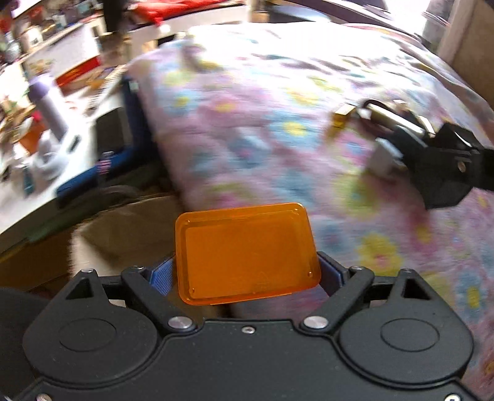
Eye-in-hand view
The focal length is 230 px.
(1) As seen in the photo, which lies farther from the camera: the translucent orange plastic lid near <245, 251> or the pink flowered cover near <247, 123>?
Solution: The pink flowered cover.
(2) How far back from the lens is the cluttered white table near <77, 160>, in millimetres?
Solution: Around 373 millimetres.
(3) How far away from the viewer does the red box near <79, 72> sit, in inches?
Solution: Around 20.1 inches.
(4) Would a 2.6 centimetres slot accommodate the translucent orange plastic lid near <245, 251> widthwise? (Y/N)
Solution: N.
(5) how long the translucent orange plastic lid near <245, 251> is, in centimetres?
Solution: Around 8.0 centimetres.
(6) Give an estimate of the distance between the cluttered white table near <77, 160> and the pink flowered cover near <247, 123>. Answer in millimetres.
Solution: Around 365 millimetres.
